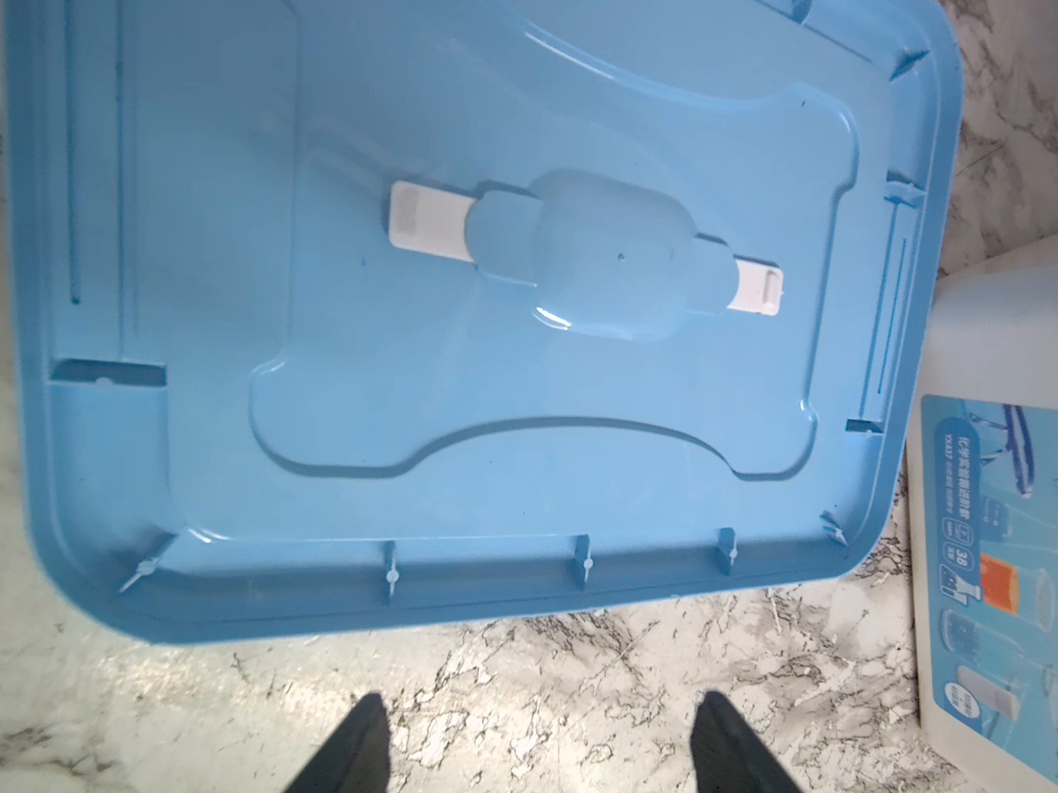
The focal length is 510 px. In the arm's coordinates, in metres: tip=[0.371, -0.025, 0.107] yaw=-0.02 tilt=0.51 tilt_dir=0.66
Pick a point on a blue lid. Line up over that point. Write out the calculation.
Blue lid: at (498, 358)
Spot straight below the gripper: (423, 543)
Gap right in the picture ≈ 0.029 m
Gap up in the picture ≈ 0.061 m
Picture right, in the arm's axes = (cos(yaw), sin(yaw)) = (cos(-0.02), sin(-0.02)) = (1.000, -0.020)
Picture up, in the arm's axes = (-sin(yaw), cos(yaw)) = (0.020, 1.000)
Move = gap right · picture right + gap up · picture up = 0.029 · (1.000, -0.020) + 0.061 · (0.020, 1.000) = (0.030, 0.060) m
Goal = tip + move = (0.371, -0.025) + (0.030, 0.060) = (0.401, 0.035) m
Distance to move = √(0.030² + 0.060²) = 0.067 m
Lined up to begin with (within 0.02 m)? 0.067 ≥ 0.02, so no
